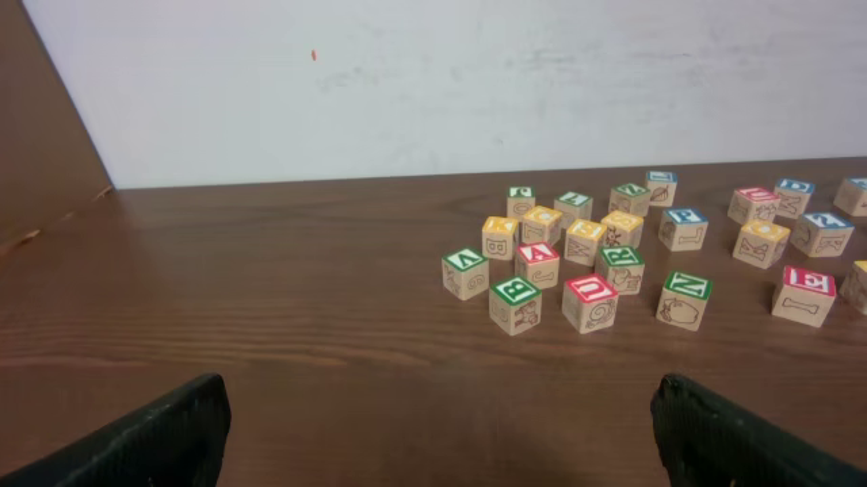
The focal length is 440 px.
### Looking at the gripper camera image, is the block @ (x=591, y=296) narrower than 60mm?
Yes.

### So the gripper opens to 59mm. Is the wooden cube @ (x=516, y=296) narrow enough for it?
Yes.

